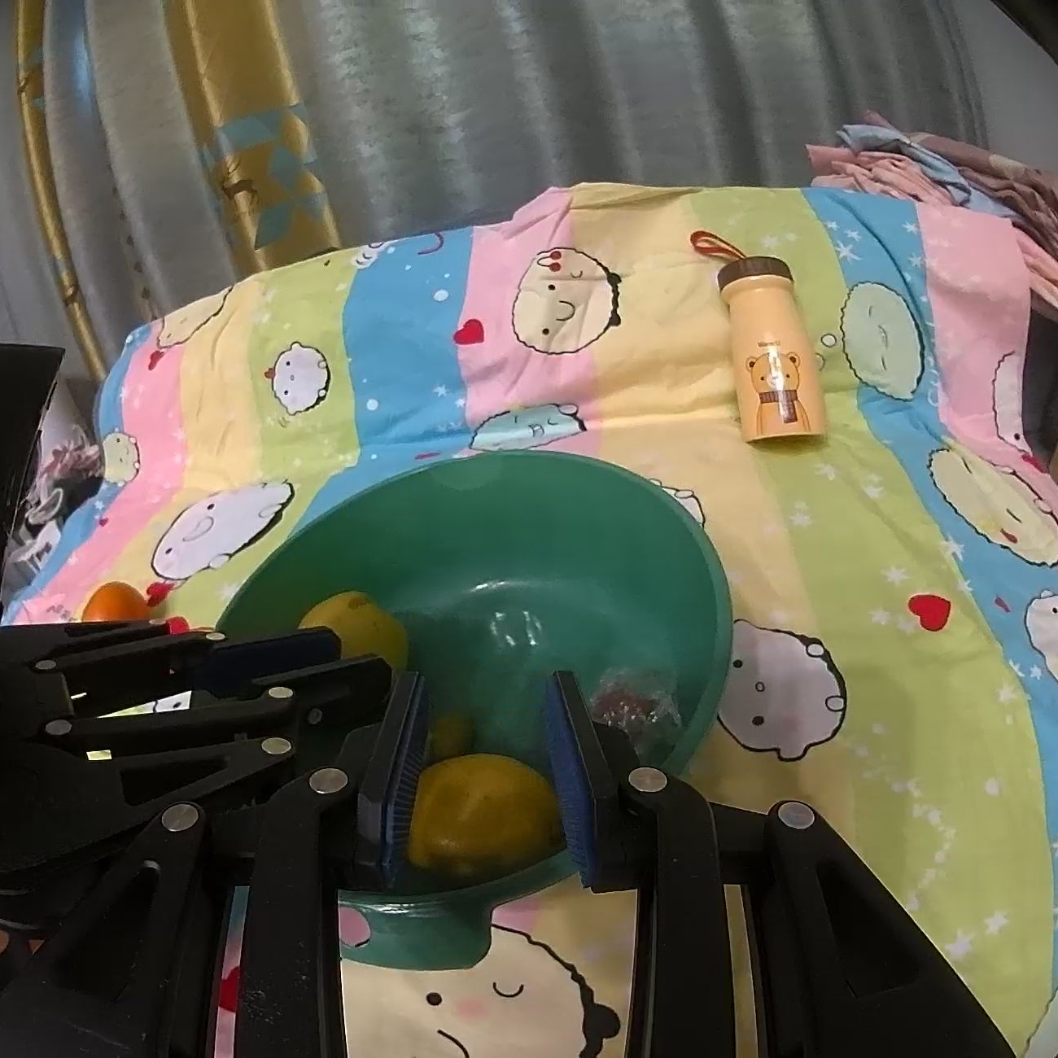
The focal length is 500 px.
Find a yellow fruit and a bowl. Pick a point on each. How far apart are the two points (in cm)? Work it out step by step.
Yellow fruit: pixel (365, 630), depth: about 22.0 cm
Bowl: pixel (518, 567), depth: about 26.6 cm
Gap in the image plane: about 7.7 cm
Depth gap = 26.6 - 22.0 = 4.6 cm
Straight-line distance = sqrt(gap in the image plane^2 + depth gap^2) = sqrt(7.7^2 + 4.6^2) = 9.0 cm
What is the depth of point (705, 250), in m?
0.33
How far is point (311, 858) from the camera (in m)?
0.06
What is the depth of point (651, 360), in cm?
38.1
